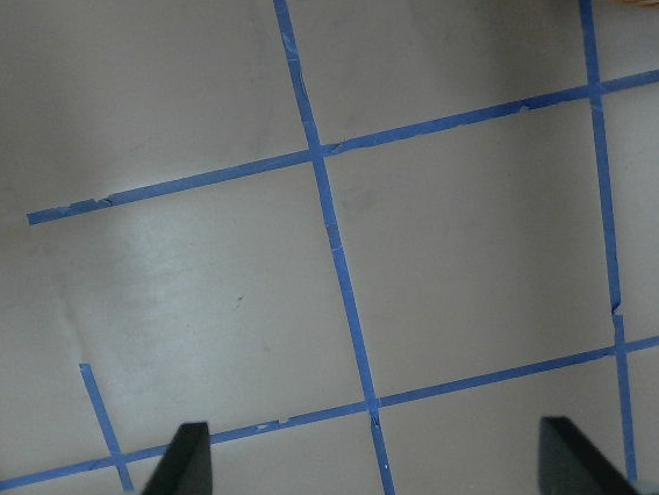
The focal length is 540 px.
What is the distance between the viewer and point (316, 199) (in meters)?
0.457

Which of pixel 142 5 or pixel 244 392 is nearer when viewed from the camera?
pixel 142 5

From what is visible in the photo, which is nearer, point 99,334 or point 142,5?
point 142,5

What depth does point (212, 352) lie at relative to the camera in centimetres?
49.0

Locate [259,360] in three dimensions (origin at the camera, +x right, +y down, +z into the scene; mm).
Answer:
(-63, 103, 493)

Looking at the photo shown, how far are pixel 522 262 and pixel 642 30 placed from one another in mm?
211

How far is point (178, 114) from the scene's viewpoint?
1.433ft

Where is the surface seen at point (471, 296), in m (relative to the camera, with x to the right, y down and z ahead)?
(0.127, 0.044, 0.484)

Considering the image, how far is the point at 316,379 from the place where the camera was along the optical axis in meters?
0.500

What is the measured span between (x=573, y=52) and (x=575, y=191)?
4.49 inches

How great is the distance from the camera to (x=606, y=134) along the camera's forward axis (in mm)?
452

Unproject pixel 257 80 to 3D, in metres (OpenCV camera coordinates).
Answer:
(-0.058, -0.134, 0.432)

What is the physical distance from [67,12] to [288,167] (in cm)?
20.8

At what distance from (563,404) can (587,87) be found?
0.290 metres

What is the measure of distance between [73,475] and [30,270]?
0.205 m

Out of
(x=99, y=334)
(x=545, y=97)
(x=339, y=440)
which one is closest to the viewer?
(x=545, y=97)

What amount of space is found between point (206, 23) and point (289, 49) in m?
0.068

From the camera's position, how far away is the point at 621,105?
446mm

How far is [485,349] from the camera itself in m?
0.497

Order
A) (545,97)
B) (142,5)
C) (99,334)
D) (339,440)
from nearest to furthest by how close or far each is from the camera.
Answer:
(142,5)
(545,97)
(99,334)
(339,440)

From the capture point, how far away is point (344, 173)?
453 mm

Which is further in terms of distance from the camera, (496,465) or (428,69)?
(496,465)

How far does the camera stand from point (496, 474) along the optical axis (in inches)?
20.91
